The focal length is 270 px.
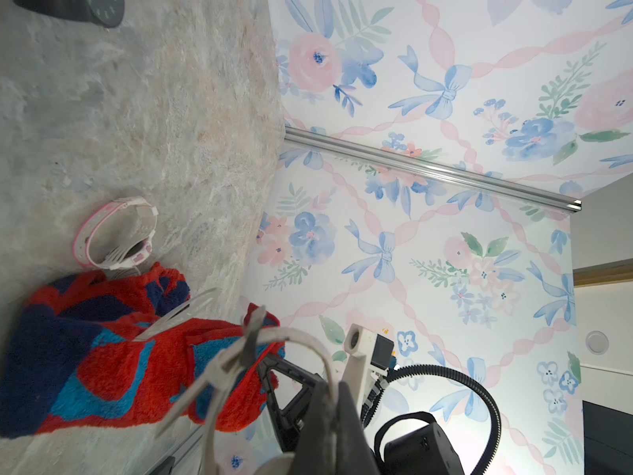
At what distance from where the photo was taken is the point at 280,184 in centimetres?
80.5

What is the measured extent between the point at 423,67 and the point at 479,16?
0.385 ft

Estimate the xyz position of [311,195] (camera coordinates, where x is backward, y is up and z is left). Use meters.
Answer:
(-0.803, 0.116, 0.012)

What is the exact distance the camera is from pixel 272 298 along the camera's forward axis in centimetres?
72.5

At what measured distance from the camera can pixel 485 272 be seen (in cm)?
74.1

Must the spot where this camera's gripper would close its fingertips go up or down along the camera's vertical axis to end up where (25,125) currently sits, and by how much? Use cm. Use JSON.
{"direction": "up", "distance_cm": 11.2}

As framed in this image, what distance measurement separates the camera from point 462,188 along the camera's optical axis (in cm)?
80.9

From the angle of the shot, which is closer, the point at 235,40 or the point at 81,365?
the point at 81,365

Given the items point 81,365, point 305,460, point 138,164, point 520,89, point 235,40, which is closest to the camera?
point 305,460

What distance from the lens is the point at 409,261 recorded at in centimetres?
75.4

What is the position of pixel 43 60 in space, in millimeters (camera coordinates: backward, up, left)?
(-166, 96, 158)

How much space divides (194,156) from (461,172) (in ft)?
2.475

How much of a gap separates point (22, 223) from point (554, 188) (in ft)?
3.530

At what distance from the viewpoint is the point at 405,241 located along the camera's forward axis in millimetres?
769

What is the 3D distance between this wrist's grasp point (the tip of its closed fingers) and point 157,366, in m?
0.158

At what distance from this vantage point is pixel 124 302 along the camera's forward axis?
0.237 meters

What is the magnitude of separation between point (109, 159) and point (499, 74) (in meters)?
0.650

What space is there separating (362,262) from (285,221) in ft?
0.821

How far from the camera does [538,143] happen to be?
634 millimetres

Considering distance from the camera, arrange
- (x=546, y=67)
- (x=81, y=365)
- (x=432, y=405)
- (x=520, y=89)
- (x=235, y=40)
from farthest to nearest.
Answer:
(x=432, y=405) > (x=520, y=89) > (x=546, y=67) > (x=235, y=40) > (x=81, y=365)

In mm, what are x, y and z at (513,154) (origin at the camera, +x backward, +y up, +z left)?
(-685, 208, -533)

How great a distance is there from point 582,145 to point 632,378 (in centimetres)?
167.0

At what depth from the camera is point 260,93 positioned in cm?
51.4

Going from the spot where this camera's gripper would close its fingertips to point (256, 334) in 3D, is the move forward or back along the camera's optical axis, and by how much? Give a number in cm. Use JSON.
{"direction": "back", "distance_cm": 1.9}

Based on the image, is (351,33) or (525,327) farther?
(525,327)

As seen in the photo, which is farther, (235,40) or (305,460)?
(235,40)

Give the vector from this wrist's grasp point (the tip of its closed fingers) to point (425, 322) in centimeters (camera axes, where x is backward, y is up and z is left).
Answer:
(-61.7, -16.8, -29.6)
